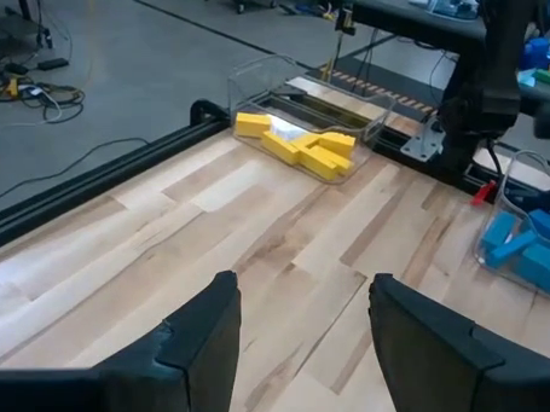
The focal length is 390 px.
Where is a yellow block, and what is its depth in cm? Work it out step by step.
Position in the image: (252, 125)
Opposite edges: (236, 123), (270, 127)
Apparent size = sqrt((270 - 236)^2 + (127 - 123)^2) = 34 px
Actual size: about 5.9 cm
Distance from the camera = focal length * actual size / apparent size = 390 * 5.9 / 34 = 67.7 cm
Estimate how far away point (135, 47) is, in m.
3.259
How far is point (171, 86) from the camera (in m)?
2.794
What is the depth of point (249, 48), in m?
3.527
